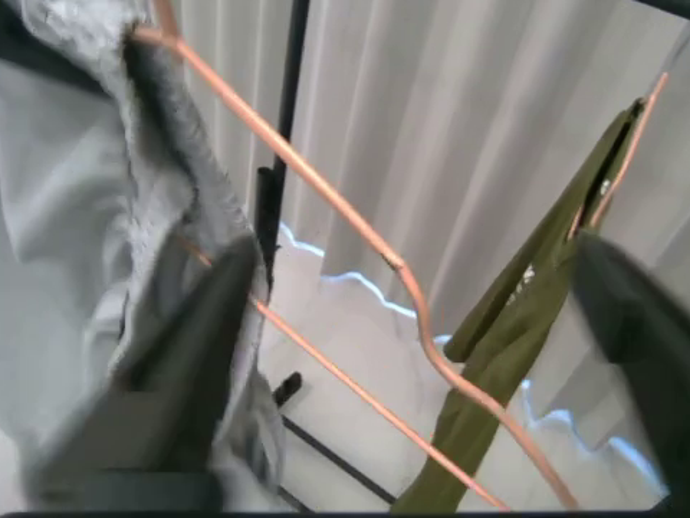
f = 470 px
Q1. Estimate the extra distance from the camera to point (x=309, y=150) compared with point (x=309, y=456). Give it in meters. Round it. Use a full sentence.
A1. Measured from the camera, point (x=309, y=150) sits behind point (x=309, y=456) by 0.4 metres.

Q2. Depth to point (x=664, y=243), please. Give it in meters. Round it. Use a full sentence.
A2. Point (x=664, y=243) sits 1.0 metres from the camera.

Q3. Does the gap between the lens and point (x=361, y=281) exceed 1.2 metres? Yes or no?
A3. yes

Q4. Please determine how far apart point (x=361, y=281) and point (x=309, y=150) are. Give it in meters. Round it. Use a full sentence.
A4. Taking depth into account, point (x=361, y=281) and point (x=309, y=150) are 0.5 metres apart.

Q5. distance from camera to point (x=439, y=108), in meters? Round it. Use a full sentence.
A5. Measured from the camera, point (x=439, y=108) is 1.2 metres away.

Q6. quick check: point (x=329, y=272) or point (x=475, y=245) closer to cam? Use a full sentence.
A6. Out of point (x=329, y=272) and point (x=475, y=245), closest to the camera is point (x=475, y=245).

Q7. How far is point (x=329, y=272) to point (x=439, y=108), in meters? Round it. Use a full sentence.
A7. The straight-line distance between point (x=329, y=272) and point (x=439, y=108) is 0.7 metres.

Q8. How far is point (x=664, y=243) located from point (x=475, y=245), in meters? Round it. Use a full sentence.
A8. Measured in 3D, the distance from point (x=664, y=243) to point (x=475, y=245) is 0.5 metres.

